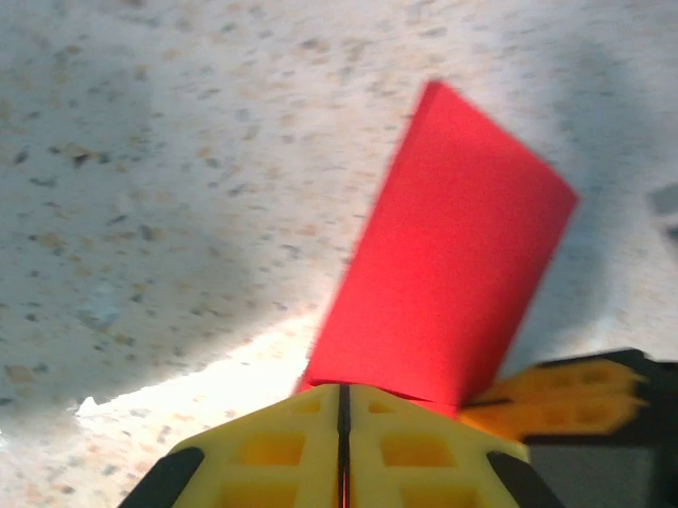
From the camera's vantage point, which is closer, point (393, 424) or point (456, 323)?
point (393, 424)

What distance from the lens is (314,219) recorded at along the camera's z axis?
0.110m

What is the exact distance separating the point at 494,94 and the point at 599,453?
114 millimetres

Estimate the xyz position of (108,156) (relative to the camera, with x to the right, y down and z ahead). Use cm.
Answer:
(-4.6, -2.0, 8.2)

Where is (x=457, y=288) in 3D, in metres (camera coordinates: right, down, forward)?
(0.042, 0.013, 0.148)

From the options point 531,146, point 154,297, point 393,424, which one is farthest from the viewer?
point 531,146

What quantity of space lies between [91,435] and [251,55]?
0.308ft

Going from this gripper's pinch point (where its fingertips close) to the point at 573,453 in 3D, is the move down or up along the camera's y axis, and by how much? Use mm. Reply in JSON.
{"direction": "down", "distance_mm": 27}

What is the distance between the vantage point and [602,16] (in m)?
0.151

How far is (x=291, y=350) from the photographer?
0.117m

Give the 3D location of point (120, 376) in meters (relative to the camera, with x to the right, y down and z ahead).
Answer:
(-0.050, 0.028, 0.094)

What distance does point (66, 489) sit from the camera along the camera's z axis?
0.094 m

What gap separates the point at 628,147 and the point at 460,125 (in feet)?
0.360

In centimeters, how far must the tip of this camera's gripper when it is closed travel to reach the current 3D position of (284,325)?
3.0

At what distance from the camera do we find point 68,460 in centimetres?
9.3

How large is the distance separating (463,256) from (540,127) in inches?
2.20

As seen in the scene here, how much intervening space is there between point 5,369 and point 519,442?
143 millimetres

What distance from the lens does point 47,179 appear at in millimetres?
78

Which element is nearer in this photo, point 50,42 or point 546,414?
point 50,42

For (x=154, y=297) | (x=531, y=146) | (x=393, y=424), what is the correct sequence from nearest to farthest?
1. (x=393, y=424)
2. (x=154, y=297)
3. (x=531, y=146)

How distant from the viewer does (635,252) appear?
216 millimetres

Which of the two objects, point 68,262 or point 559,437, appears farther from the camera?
point 559,437

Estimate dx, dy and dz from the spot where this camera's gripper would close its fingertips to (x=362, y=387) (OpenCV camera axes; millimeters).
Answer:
(4, -6, -7)

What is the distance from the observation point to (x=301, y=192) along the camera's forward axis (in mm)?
106

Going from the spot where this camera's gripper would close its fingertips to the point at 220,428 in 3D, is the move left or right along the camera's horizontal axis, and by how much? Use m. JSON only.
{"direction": "left", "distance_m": 0.021}

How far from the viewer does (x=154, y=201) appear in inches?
3.48
